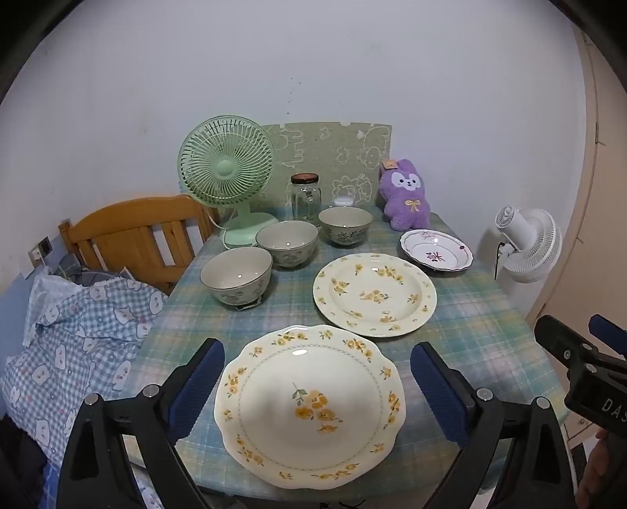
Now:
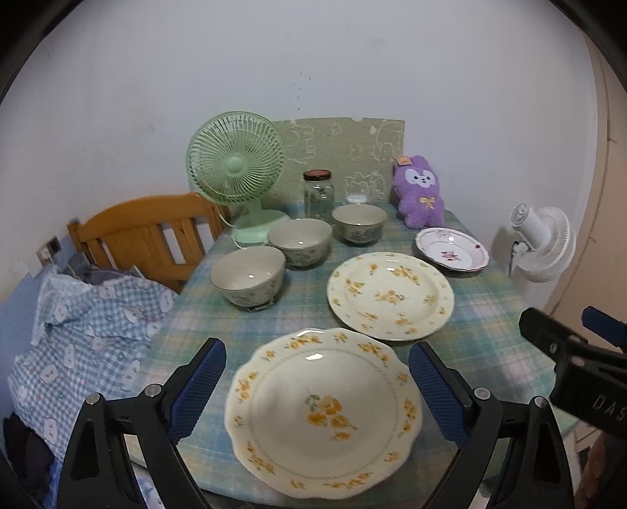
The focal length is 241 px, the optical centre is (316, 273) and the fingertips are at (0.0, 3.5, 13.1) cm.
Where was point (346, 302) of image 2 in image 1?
[331, 300]
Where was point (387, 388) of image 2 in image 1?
[372, 382]
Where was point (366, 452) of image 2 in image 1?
[353, 444]
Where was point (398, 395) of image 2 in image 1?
[382, 389]
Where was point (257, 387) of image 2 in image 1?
[245, 382]
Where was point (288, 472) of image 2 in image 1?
[277, 464]
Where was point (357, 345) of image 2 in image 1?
[342, 342]
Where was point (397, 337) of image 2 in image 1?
[381, 334]
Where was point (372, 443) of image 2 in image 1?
[358, 435]
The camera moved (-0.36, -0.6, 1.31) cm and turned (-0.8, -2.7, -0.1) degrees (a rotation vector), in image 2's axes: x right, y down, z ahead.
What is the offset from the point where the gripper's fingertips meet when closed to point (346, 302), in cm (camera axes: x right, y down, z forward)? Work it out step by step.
In image 1: (331, 300)
Lens distortion: small
Corrected for the turn = (331, 300) rotated by (0.8, 2.7, 0.1) degrees = (342, 297)
Disparity in y = 297 - 302 = -5 px, too small to triangulate
Depth ≈ 35.2 cm
Right of the camera = (x - centre x) * depth / focal length = (346 - 316) * 35.2 / 241 = 4.4 cm
Down from the camera = (y - centre y) * depth / focal length = (302 - 273) * 35.2 / 241 = 4.2 cm
Offset = (right, down, depth) - fingertips = (4.4, 4.2, 35.2) - (0.0, 3.5, 13.1) = (4.4, 0.7, 22.1) cm
Between the fingers? no
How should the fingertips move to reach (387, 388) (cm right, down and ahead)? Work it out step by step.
In image 1: (372, 382)
Lens distortion: too large to triangulate
Depth ≈ 24.9 cm
Right of the camera ≈ 8.3 cm
Down from the camera ≈ 13.4 cm
Offset = (right, down, depth) - fingertips = (8.3, 13.4, 24.9) - (0.0, 3.5, 13.1) = (8.3, 9.9, 11.8) cm
Between the fingers? no
